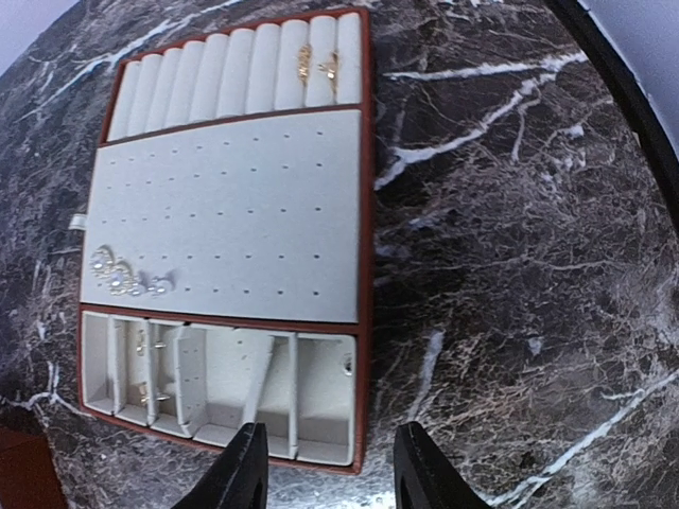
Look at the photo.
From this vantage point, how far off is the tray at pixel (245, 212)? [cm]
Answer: About 14.7 cm.
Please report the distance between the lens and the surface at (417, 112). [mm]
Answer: I'd estimate 162 mm.
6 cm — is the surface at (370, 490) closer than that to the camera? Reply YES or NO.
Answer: NO
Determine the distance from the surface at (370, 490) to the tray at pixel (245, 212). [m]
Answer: That's roughly 0.139 m.
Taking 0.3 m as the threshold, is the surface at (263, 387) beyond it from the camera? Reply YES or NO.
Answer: NO
